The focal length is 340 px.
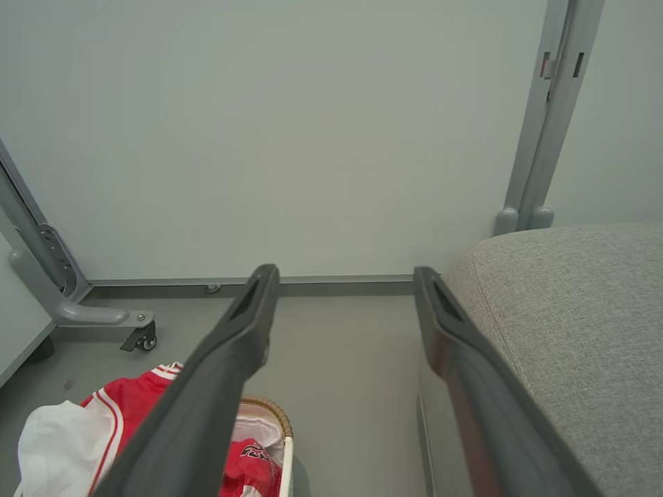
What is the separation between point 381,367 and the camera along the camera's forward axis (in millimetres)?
634

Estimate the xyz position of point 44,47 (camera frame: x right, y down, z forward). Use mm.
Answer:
(-457, -321, 514)

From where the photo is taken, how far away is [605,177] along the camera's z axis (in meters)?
0.585

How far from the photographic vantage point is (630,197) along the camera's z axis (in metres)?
0.601

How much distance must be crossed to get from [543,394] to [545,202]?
0.502 meters

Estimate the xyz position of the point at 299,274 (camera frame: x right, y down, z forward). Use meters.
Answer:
(-0.070, 0.058, 0.753)

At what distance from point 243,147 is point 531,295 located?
0.499 meters

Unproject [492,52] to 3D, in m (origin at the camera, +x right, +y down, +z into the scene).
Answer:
(0.242, -0.294, 0.495)

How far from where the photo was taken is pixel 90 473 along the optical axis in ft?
1.220

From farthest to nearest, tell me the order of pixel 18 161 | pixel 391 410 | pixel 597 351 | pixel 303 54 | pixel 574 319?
1. pixel 18 161
2. pixel 391 410
3. pixel 303 54
4. pixel 574 319
5. pixel 597 351

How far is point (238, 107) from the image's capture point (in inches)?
21.98

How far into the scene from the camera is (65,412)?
1.280 feet

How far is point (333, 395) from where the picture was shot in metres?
0.596

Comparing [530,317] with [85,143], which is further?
[85,143]

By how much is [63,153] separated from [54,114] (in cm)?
7.2

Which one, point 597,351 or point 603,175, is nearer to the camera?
point 597,351

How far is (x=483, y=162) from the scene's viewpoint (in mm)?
589

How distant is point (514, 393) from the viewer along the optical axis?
65 millimetres

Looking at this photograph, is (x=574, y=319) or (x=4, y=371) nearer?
(x=574, y=319)

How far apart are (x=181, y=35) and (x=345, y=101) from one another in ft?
0.875

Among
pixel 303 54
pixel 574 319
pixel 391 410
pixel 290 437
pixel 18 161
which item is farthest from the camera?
pixel 18 161

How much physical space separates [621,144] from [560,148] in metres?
0.101

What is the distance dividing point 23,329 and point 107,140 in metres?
0.391
